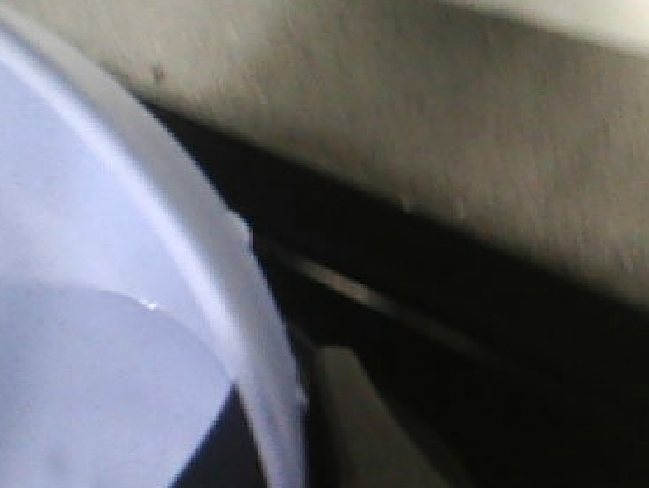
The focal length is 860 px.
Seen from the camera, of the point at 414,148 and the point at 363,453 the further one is the point at 414,148.
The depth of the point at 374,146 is 0.40 m.
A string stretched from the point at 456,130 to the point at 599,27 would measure 0.08 m.
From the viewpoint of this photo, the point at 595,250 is 0.35 m away.
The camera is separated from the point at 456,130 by 0.39 m.
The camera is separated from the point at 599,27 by 0.39 m.
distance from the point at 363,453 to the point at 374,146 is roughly 0.32 m
